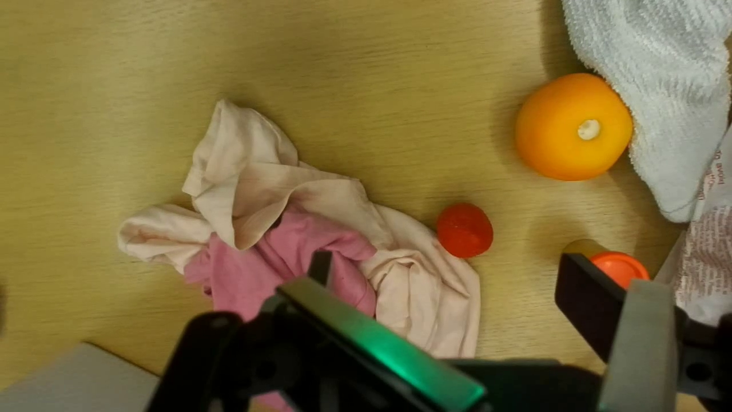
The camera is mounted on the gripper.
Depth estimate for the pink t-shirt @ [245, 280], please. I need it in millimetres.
Approximately 325 millimetres.
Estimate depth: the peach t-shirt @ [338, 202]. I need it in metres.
It's about 0.330 metres away.
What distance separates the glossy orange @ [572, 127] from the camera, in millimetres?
Looks like 285 millimetres.
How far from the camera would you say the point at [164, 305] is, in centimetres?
Roughly 41.6 centimetres.
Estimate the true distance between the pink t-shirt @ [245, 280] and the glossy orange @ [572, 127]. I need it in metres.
The distance is about 0.261 metres.
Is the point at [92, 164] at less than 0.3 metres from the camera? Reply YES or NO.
NO.
